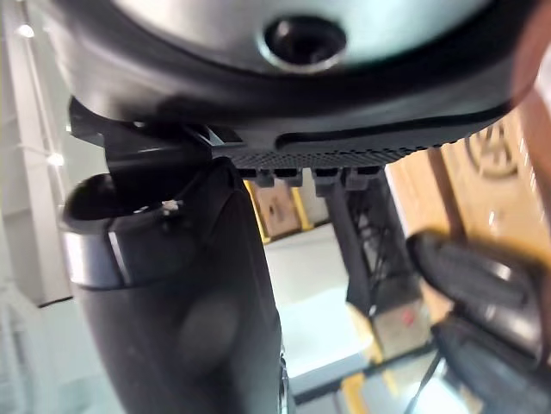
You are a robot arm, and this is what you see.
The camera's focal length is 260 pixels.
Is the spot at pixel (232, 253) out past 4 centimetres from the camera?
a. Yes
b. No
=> a
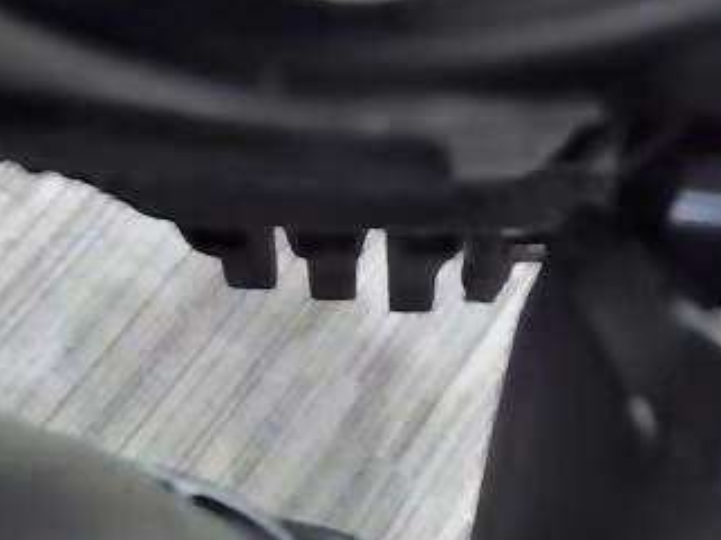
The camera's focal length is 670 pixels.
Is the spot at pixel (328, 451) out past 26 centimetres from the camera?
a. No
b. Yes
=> b
